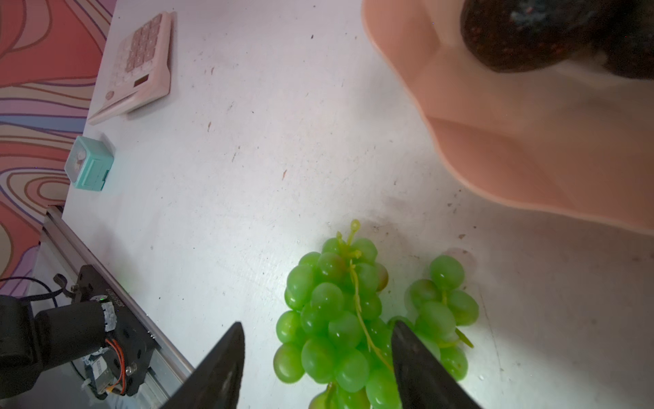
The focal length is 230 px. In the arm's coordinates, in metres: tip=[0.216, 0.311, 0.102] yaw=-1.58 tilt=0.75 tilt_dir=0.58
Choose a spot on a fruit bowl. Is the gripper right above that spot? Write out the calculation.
Fruit bowl: pixel (543, 138)
Where the gripper would land: (335, 314)
Gap right in the image ≈ 0.101 m
Gap up in the image ≈ 0.084 m
Image right, in the arm's axes = (cos(yaw), sin(yaw)) = (cos(-1.58), sin(-1.58)) = (-0.009, -1.000)
Image up, in the arm's axes = (-sin(yaw), cos(yaw)) = (1.000, -0.009)
Move = gap right · image right + gap up · image up = 0.101 · (-0.009, -1.000) + 0.084 · (1.000, -0.009) = (0.083, -0.102) m
Goal = tip + move = (0.216, 0.311) + (0.083, -0.102) = (0.299, 0.209) m
Distance to move = √(0.083² + (-0.102)²) = 0.132 m
Lined up (within 0.02 m)? 0.132 ≥ 0.02, so no
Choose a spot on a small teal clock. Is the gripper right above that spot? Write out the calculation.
Small teal clock: pixel (89, 161)
Where the gripper would land: (335, 314)
Gap right in the image ≈ -0.394 m
Gap up in the image ≈ 0.140 m
Image right, in the arm's axes = (cos(yaw), sin(yaw)) = (cos(-1.58), sin(-1.58)) = (-0.009, -1.000)
Image up, in the arm's axes = (-sin(yaw), cos(yaw)) = (1.000, -0.009)
Move = gap right · image right + gap up · image up = -0.394 · (-0.009, -1.000) + 0.140 · (1.000, -0.009) = (0.144, 0.393) m
Goal = tip + move = (0.216, 0.311) + (0.144, 0.393) = (0.360, 0.704) m
Distance to move = √(0.144² + 0.393²) = 0.419 m
Lined up (within 0.02 m)? 0.419 ≥ 0.02, so no
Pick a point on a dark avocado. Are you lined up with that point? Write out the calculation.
Dark avocado: pixel (521, 36)
Where the gripper would land: (335, 314)
Gap right in the image ≈ 0.087 m
Gap up in the image ≈ 0.119 m
Image right, in the arm's axes = (cos(yaw), sin(yaw)) = (cos(-1.58), sin(-1.58)) = (-0.009, -1.000)
Image up, in the arm's axes = (-sin(yaw), cos(yaw)) = (1.000, -0.009)
Move = gap right · image right + gap up · image up = 0.087 · (-0.009, -1.000) + 0.119 · (1.000, -0.009) = (0.118, -0.088) m
Goal = tip + move = (0.216, 0.311) + (0.118, -0.088) = (0.334, 0.223) m
Distance to move = √(0.118² + (-0.088)²) = 0.147 m
Lined up (within 0.02 m)? 0.147 ≥ 0.02, so no
